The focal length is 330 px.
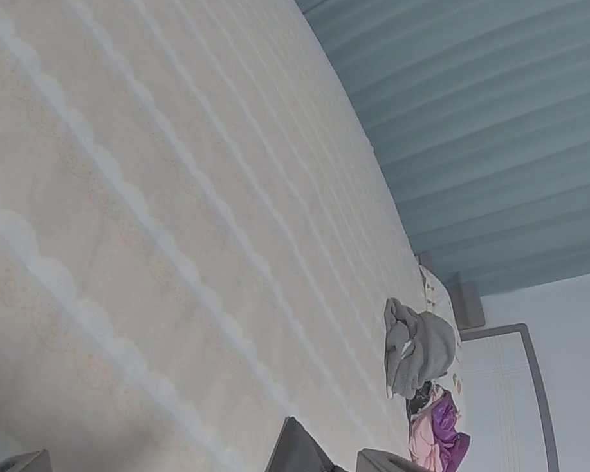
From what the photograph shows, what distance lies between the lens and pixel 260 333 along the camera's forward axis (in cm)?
27.1

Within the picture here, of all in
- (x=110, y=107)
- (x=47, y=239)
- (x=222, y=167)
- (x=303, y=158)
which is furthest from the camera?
(x=303, y=158)

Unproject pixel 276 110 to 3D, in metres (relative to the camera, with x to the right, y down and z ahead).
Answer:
(-0.021, -0.177, 0.470)

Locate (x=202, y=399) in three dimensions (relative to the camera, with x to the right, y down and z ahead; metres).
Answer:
(-0.056, 0.104, 0.191)

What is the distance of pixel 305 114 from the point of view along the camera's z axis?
598 millimetres

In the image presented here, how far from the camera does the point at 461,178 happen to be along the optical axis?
5.278ft

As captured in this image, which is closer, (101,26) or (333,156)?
(101,26)

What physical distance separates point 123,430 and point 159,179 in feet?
0.533

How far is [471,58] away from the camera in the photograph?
4.399 ft

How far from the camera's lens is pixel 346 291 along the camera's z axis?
498 mm

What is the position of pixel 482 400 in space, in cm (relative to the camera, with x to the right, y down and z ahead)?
(84.5, 65.3, 129.1)

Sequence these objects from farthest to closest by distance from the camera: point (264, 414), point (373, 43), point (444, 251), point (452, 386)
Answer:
point (444, 251) > point (373, 43) > point (452, 386) > point (264, 414)

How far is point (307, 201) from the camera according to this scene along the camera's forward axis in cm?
45.6

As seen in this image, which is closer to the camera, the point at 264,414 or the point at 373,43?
the point at 264,414

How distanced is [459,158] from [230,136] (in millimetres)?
1520

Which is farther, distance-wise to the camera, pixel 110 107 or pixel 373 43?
pixel 373 43

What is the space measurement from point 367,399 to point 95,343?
436 mm

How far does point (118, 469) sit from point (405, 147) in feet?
5.526

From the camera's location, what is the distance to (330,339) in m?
0.397

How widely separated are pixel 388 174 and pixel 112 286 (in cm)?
165.4

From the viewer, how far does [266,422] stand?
243 millimetres

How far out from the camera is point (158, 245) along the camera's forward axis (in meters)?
0.200

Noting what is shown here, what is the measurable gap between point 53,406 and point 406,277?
1.111 meters
